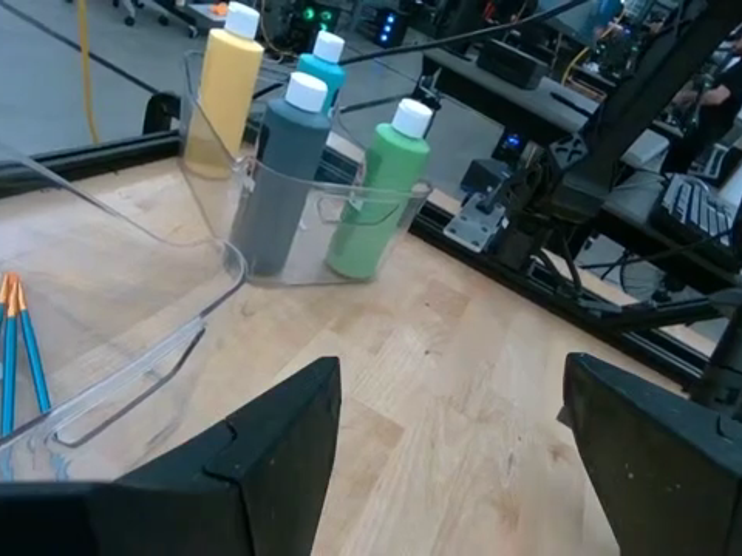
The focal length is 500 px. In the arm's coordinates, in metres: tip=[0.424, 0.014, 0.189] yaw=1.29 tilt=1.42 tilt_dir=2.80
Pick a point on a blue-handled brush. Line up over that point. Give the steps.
Blue-handled brush: pixel (5, 283)
Where the gripper would land: below the picture
Offset right in the picture ≈ -0.203 m
Offset up in the picture ≈ 0.179 m
Picture right, in the arm's axes = (cos(yaw), sin(yaw)) = (cos(1.29), sin(1.29)) = (0.277, 0.961)
Picture up, in the arm's axes = (-sin(yaw), cos(yaw)) = (-0.961, 0.277)
Move = offset right × picture right + offset up × picture up = -0.203 × (0.277, 0.961) + 0.179 × (-0.961, 0.277) = (-0.228, -0.146) m
New position = tip + move = (0.424, 0.014) + (-0.228, -0.146) = (0.196, -0.132) m
Length of the move = √((-0.228)² + (-0.146)²) = 0.271 m
Lined up before the move (within 0.02 m)? 0.271 ≥ 0.02, so no
